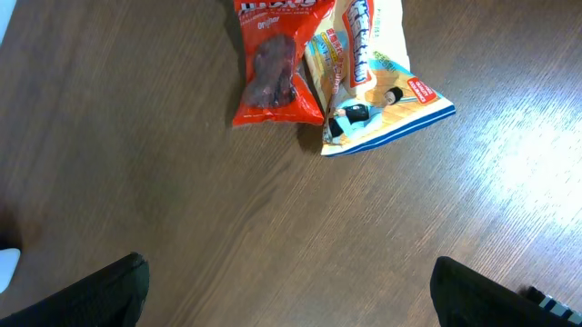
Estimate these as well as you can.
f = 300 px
| the red snack bag at (279, 23) separation from fingertips | 10 in. |
| gripper lateral delta to the packet at (380, 104) | Right: 4 in. |
| TCP advance needed to reach the packet at (380, 104) | 9 in. |
